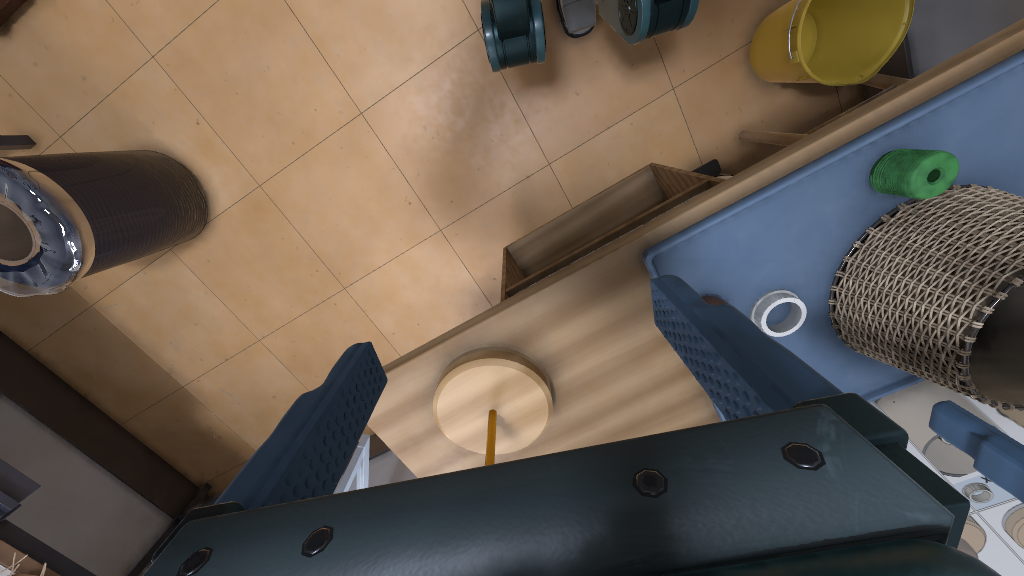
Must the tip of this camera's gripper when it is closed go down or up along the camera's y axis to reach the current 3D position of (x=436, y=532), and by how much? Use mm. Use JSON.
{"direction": "down", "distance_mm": 17}

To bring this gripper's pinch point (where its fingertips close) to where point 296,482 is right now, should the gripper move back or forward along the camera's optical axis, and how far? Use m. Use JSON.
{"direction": "back", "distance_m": 0.055}

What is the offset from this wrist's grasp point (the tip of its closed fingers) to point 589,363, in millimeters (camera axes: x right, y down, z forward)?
(99, 79, 333)

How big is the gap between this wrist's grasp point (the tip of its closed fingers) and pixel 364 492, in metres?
0.092

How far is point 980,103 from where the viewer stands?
1.196 feet

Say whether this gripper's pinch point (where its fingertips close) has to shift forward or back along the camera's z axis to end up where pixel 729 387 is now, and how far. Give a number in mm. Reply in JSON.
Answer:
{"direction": "back", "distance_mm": 58}

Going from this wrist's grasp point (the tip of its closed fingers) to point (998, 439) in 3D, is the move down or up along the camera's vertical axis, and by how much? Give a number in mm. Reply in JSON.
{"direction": "down", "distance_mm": 63}

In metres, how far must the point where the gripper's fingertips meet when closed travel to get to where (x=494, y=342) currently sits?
0.325

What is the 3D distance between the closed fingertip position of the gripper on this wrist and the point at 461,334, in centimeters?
32.5

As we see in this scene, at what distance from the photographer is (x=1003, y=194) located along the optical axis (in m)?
0.369

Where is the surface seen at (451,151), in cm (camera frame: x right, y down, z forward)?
(-18.1, -40.9, 113.9)

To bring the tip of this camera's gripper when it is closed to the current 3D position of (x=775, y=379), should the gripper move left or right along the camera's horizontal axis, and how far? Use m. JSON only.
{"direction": "right", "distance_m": 0.057}

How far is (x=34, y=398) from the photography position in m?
1.355

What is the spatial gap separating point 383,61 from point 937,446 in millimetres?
1323

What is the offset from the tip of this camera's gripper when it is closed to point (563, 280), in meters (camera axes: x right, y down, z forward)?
(0.060, -0.026, 0.289)

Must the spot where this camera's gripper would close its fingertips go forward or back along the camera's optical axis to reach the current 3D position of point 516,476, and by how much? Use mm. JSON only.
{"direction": "back", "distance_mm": 92}

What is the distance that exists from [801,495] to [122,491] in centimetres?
219.9

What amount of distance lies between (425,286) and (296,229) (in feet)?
1.462

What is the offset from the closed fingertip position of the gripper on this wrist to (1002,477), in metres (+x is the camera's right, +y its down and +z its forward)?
(0.256, 0.081, 0.046)

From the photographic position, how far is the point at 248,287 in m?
1.304
